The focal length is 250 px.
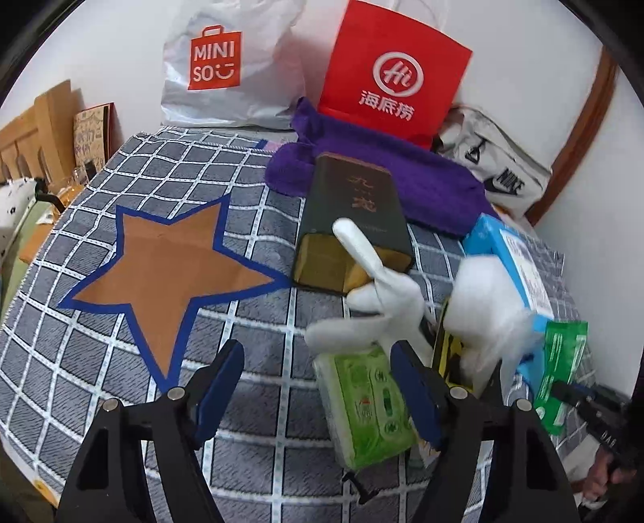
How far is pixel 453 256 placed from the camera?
27.1cm

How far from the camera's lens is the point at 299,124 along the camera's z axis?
0.306 meters

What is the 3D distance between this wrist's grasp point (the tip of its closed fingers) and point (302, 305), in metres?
0.058

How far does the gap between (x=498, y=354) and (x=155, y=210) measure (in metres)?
0.299

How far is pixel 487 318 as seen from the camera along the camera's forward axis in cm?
11.4

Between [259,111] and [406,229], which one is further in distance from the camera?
[259,111]

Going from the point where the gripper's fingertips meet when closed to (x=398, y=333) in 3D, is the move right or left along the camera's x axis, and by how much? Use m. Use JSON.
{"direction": "right", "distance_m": 0.049}

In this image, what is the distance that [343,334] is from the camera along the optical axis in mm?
119

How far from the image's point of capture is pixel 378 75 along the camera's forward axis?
294 mm

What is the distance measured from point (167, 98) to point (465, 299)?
487 millimetres

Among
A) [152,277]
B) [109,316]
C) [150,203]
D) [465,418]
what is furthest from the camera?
[150,203]

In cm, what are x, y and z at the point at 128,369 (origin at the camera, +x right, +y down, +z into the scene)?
(-12.5, 6.0, 12.0)

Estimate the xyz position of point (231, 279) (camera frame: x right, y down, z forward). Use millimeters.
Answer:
(-66, -1, 181)

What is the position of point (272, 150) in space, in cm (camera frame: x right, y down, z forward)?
(-6.4, -18.3, 31.1)

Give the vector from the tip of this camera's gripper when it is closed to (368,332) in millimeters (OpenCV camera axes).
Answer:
(28, -6, 1)

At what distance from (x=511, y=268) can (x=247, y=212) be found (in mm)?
276

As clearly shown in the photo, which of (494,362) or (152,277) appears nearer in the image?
(494,362)

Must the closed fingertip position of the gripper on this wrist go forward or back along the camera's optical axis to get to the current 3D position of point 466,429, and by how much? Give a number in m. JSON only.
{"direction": "back", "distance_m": 0.078}

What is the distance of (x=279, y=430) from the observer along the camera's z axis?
129 mm

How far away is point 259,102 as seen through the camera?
0.294m

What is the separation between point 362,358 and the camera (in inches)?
5.23

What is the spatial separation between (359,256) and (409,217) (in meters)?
0.175

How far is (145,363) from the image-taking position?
0.416 ft

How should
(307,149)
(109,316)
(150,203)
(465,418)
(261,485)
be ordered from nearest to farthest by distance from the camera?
(465,418) → (261,485) → (109,316) → (150,203) → (307,149)

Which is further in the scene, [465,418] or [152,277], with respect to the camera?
[152,277]

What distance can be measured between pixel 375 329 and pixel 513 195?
542 mm

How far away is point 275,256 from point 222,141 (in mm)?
229
